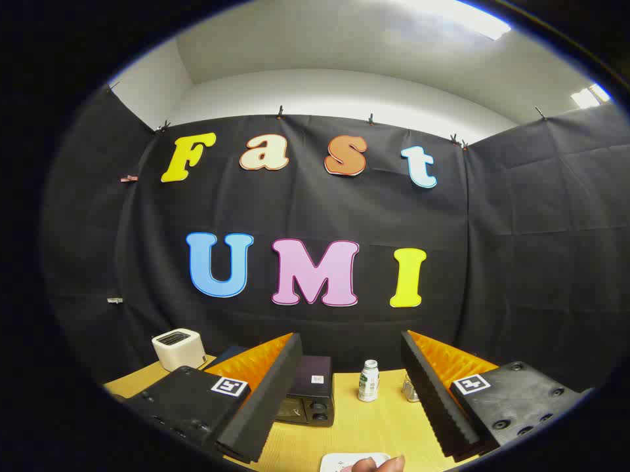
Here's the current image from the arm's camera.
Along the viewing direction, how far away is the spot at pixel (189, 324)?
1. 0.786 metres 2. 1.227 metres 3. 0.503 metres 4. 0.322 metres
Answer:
1.
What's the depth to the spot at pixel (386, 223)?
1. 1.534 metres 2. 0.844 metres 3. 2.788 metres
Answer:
2.
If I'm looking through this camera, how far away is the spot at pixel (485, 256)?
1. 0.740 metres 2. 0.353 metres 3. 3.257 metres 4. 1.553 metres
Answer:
1.
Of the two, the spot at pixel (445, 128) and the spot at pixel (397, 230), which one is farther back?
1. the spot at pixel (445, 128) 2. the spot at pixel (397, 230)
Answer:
1.
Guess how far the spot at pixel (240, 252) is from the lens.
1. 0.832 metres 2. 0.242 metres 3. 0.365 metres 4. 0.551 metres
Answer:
1.
